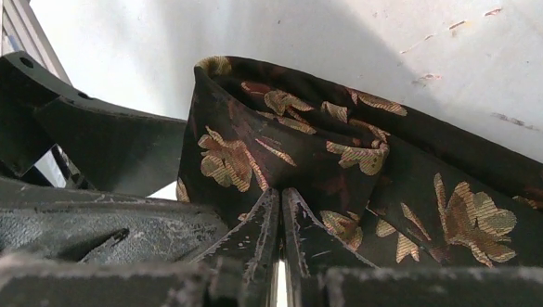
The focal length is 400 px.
* **farther one between the surface at column 67, row 222 and the surface at column 124, row 111:** the surface at column 124, row 111
* **the surface at column 210, row 148 z distance from camera:** 15.2 centimeters
* **the surface at column 484, row 134 ↔ the surface at column 95, row 176 distance:** 19.2 centimeters
* **the surface at column 61, row 103 or the surface at column 340, row 6 farther away:** the surface at column 61, row 103
